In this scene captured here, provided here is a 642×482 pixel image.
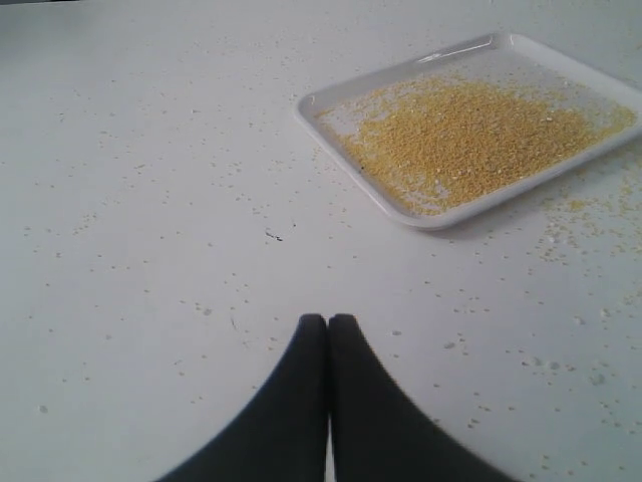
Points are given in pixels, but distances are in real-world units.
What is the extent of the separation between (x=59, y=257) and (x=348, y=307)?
192 millimetres

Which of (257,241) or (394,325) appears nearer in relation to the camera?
(394,325)

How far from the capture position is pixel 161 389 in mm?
255

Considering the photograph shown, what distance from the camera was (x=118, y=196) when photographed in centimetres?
36.8

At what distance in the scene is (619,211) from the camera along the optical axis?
333mm

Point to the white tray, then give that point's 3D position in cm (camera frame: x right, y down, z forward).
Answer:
[431, 217], at (7.5, -0.1, 33.4)

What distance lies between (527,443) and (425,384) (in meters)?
0.051

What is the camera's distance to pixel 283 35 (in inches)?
22.00

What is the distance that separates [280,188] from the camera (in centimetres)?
36.6

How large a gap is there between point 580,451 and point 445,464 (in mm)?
206

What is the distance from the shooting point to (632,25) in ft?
1.745

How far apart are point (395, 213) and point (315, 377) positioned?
248 mm

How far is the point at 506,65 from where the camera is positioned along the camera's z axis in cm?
47.4

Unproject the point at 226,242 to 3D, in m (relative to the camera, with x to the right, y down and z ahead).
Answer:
(-0.063, 0.016, 0.328)

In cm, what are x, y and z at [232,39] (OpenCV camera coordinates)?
(-9.9, -20.1, 55.9)

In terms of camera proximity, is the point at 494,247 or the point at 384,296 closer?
the point at 384,296

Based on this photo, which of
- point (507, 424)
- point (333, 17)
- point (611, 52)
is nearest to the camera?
point (507, 424)

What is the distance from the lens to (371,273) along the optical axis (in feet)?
0.996
